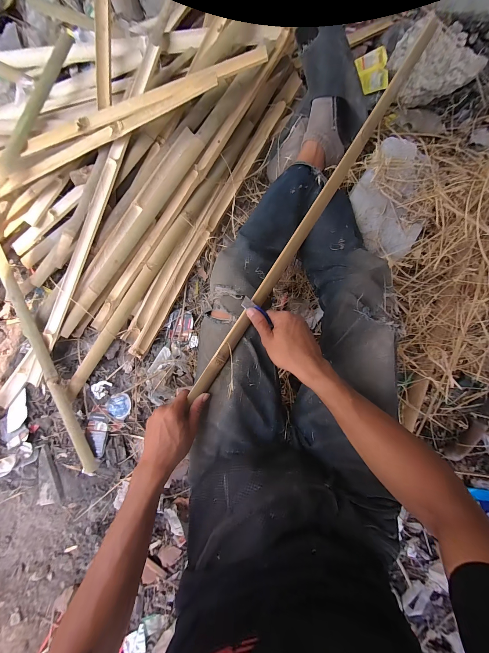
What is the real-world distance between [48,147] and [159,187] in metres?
0.325

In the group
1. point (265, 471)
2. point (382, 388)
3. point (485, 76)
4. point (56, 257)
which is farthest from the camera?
point (485, 76)

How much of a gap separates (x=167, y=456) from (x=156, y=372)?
34.7 centimetres

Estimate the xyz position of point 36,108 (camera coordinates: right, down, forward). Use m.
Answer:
(-0.531, -0.557, 0.630)

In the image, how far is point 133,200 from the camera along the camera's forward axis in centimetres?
64.6

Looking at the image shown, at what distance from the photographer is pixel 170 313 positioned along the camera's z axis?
711 millimetres

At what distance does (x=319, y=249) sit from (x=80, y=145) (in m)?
0.647

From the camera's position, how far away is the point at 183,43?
66.3cm

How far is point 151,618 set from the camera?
2.125 feet

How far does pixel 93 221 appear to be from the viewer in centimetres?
64.4

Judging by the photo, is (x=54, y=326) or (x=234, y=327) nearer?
(x=234, y=327)

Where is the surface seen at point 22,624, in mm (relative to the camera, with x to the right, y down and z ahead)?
(-567, 759, 629)

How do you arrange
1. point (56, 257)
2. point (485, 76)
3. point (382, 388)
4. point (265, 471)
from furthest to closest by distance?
point (485, 76)
point (56, 257)
point (382, 388)
point (265, 471)

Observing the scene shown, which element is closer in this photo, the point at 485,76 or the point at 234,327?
the point at 234,327

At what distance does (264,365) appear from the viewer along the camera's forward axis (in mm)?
451

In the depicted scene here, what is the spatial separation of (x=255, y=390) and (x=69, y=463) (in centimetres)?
61.7

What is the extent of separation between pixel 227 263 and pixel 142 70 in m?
0.549

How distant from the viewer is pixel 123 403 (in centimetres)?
69.7

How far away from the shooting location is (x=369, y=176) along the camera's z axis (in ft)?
2.038

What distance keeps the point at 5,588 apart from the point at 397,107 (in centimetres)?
170.6

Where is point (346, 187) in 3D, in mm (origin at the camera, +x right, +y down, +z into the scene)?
(265, -360, 640)

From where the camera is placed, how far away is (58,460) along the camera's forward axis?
0.673 meters

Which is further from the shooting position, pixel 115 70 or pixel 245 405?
pixel 115 70
